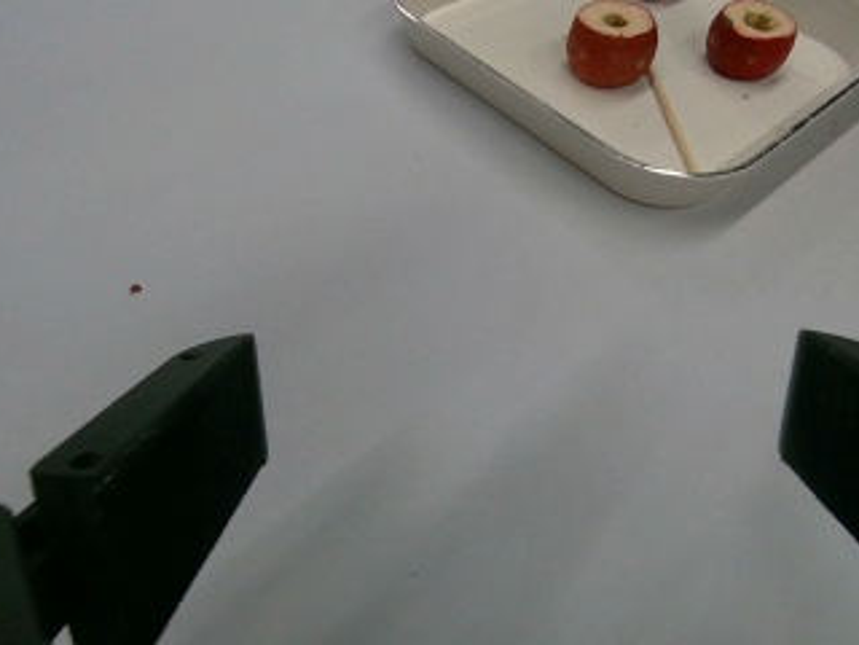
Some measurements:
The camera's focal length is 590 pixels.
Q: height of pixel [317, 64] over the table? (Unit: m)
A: 0.000 metres
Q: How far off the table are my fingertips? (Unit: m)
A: 0.028 metres
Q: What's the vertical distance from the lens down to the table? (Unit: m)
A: 0.125 metres
